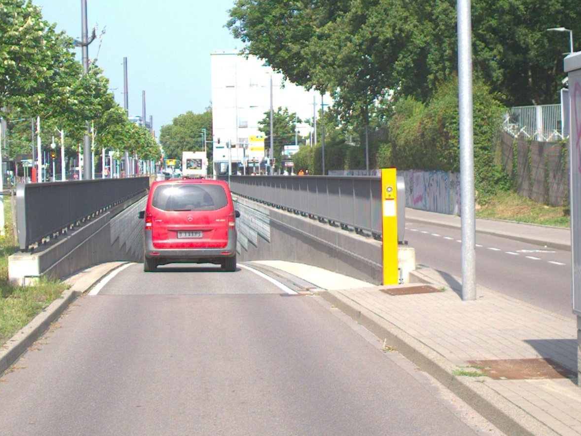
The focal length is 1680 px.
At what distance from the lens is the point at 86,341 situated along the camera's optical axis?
16.3 metres

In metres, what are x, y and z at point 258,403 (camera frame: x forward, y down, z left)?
(11.66, 1.27, 0.22)

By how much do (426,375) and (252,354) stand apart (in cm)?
221

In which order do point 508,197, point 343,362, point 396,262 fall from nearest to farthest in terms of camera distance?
1. point 343,362
2. point 396,262
3. point 508,197

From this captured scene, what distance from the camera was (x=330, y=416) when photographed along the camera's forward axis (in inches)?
438

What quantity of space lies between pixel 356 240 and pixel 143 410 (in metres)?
18.9

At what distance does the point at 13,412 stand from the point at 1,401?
483 millimetres

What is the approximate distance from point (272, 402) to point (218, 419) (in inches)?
40.2

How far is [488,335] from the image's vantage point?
50.7 feet

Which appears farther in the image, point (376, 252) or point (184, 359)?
point (376, 252)

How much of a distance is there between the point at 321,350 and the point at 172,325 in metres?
3.13

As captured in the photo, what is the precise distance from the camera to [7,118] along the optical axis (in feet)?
115

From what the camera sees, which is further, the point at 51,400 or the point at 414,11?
the point at 414,11

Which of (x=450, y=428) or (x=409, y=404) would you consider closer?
(x=450, y=428)

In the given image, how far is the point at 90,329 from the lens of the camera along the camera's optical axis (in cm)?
1774

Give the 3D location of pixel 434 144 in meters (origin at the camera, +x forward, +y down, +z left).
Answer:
(65.60, -2.86, -5.59)

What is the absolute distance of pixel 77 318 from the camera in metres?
19.2

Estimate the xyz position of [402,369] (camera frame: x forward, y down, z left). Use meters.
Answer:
(13.98, 1.24, -0.92)

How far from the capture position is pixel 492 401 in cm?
1107

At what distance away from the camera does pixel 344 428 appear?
1058 cm

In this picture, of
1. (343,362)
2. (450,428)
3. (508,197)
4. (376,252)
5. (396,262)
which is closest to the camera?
(450,428)

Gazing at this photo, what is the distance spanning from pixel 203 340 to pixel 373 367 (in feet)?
9.95

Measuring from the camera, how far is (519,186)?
192 feet
